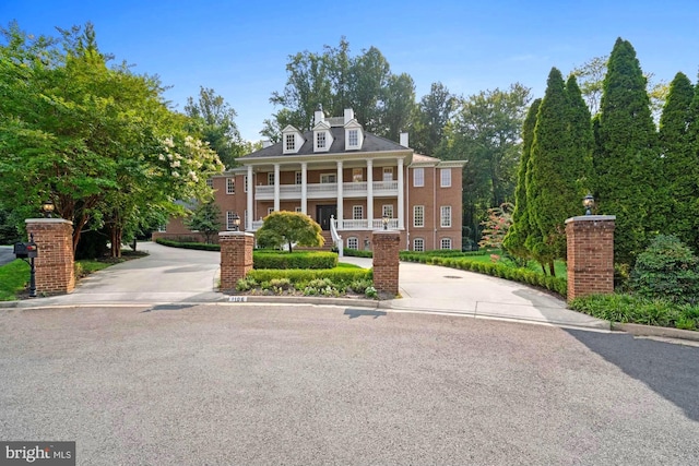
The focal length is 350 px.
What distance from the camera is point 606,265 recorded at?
725cm

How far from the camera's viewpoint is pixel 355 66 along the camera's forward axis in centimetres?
3875

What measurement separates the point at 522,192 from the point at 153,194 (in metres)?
12.7

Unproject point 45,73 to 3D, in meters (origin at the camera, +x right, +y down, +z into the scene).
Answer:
(-8.97, -4.70, 10.23)

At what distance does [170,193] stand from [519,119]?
33.8 m

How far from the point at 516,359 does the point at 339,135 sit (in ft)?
85.2

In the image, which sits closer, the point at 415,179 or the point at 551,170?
the point at 551,170

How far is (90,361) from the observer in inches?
171

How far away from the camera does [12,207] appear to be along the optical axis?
1172 centimetres

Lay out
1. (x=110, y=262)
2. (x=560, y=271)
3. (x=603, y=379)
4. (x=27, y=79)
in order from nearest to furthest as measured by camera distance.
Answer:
1. (x=603, y=379)
2. (x=27, y=79)
3. (x=560, y=271)
4. (x=110, y=262)

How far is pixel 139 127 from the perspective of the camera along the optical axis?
434 inches

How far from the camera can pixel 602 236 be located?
7.21 metres

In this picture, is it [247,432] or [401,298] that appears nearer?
[247,432]

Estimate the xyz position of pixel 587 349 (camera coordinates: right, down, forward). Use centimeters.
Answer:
(340, 167, 496)

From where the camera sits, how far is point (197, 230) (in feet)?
95.2

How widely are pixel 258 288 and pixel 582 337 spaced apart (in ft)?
23.6

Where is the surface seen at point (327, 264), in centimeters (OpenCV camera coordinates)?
(-74, 105, 1151)

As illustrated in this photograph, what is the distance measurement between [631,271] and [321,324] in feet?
22.5

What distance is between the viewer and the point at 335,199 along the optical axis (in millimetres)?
27516

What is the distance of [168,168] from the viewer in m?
11.4

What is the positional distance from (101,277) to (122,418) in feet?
36.0

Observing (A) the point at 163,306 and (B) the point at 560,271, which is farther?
(B) the point at 560,271

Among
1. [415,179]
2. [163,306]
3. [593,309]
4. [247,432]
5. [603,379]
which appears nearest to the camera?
[247,432]
